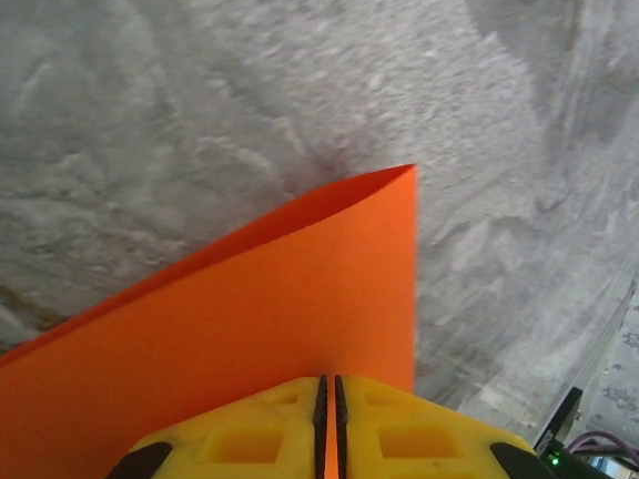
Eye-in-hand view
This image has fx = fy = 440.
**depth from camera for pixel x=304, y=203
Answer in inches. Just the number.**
3.2

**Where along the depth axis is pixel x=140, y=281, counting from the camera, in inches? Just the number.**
2.6

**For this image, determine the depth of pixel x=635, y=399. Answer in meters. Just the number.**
0.660

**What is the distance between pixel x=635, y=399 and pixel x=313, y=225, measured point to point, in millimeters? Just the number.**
799

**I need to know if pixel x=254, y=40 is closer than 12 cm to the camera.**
Yes.

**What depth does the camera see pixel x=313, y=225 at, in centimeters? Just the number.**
8.0

